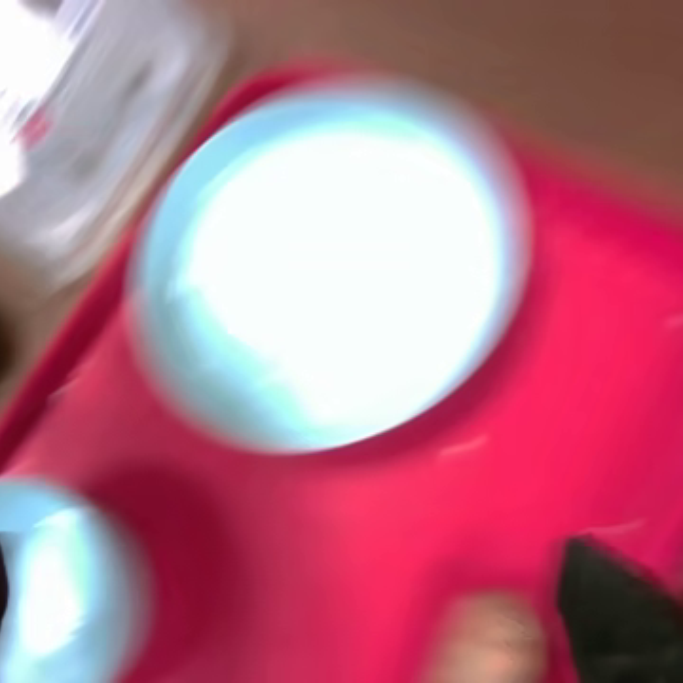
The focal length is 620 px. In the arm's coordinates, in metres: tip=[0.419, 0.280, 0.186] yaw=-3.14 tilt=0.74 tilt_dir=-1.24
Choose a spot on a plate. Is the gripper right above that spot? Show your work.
Plate: pixel (338, 257)
Going straight down, the gripper lands at: (405, 527)
Error right in the image ~ -0.029 m
Error up in the image ~ 0.133 m
Image right, in the arm's axes = (cos(yaw), sin(yaw)) = (cos(-3.14), sin(-3.14)) = (-1.000, -0.002)
Image up, in the arm's axes = (-sin(yaw), cos(yaw)) = (0.002, -1.000)
Move = error right * image right + error up * image up = -0.029 * (-1.000, -0.002) + 0.133 * (0.002, -1.000) = (0.029, -0.133) m
Goal = tip + move = (0.419, 0.280) + (0.029, -0.133) = (0.448, 0.147) m
Distance to move = sqrt(0.029**2 + (-0.133)**2) = 0.136 m
Lined up (within 0.02 m)? 0.136 >= 0.02, so no
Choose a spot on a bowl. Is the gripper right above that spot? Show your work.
Bowl: pixel (52, 568)
Going straight down, the gripper lands at: (405, 527)
Error right in the image ~ -0.181 m
Error up in the image ~ -0.024 m
Image right, in the arm's axes = (cos(yaw), sin(yaw)) = (cos(-3.14), sin(-3.14)) = (-1.000, -0.002)
Image up, in the arm's axes = (-sin(yaw), cos(yaw)) = (0.002, -1.000)
Move = error right * image right + error up * image up = -0.181 * (-1.000, -0.002) + (-0.024) * (0.002, -1.000) = (0.181, 0.024) m
Goal = tip + move = (0.419, 0.280) + (0.181, 0.024) = (0.600, 0.304) m
Distance to move = sqrt(0.181**2 + 0.024**2) = 0.183 m
Lined up (within 0.02 m)? 0.183 >= 0.02, so no
